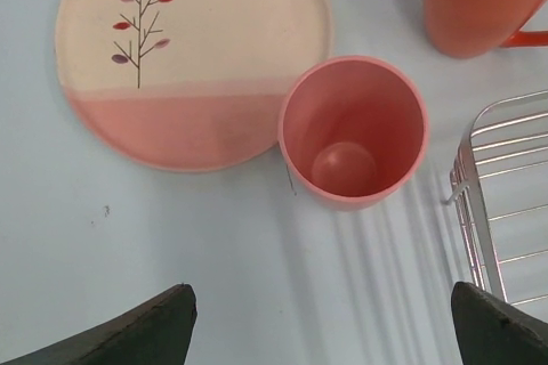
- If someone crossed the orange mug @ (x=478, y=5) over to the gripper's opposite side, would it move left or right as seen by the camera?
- Left.
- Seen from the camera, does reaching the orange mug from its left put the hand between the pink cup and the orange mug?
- Yes.
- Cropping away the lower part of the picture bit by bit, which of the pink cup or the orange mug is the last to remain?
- The orange mug.
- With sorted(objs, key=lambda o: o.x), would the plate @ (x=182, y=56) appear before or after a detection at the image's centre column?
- Before.
